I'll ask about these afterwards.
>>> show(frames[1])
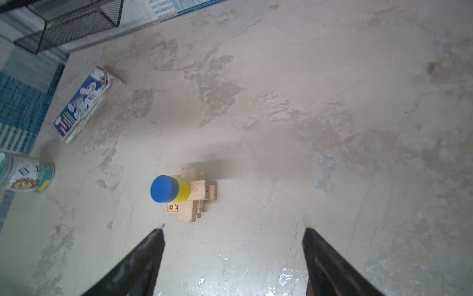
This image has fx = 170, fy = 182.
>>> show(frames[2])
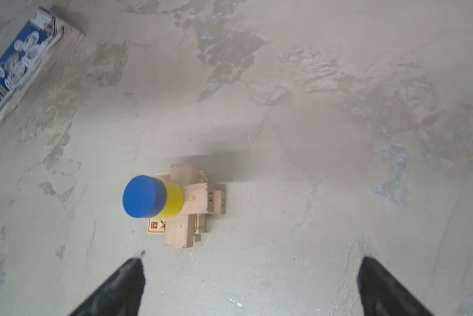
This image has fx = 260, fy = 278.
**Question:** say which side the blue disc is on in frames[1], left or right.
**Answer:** left

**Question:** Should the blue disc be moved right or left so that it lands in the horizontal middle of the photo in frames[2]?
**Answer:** right

